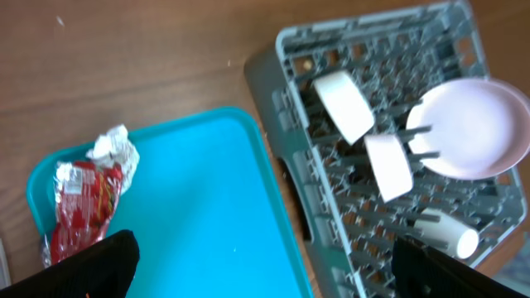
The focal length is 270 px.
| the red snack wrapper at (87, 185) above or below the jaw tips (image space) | above |
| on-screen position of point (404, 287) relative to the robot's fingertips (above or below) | below |
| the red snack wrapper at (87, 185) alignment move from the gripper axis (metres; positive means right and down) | (-0.21, 0.10) |
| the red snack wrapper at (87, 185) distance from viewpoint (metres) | 0.31 |
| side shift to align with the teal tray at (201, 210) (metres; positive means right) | -0.10 |
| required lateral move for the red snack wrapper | left |
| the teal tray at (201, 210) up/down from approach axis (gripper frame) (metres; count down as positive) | 0.18 |
